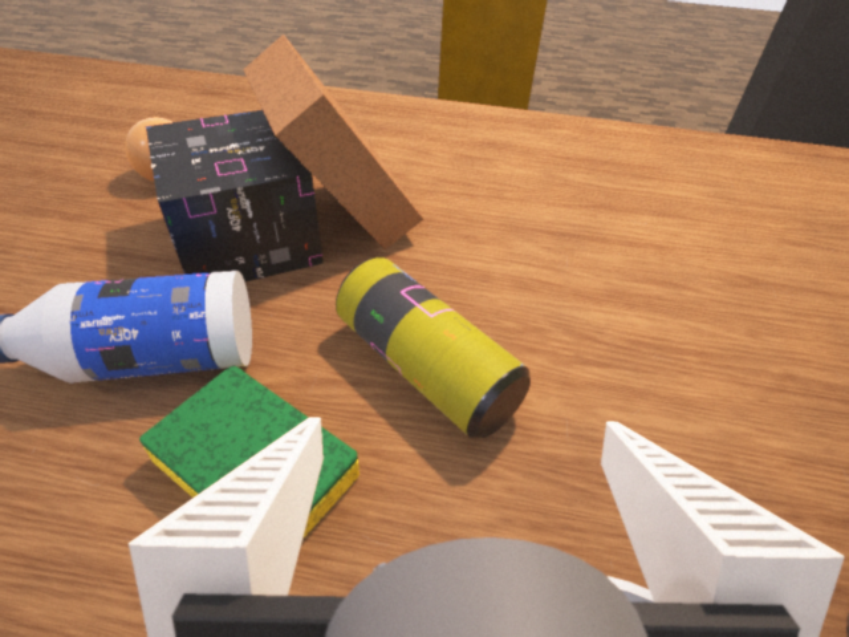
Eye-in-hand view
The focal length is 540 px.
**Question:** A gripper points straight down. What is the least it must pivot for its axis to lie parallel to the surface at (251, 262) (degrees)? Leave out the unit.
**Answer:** 0

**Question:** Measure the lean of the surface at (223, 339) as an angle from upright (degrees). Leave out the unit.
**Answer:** 23

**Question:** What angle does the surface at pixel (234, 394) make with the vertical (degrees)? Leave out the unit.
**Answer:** 90

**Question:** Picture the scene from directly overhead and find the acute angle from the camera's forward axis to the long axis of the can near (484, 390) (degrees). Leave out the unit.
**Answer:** 45

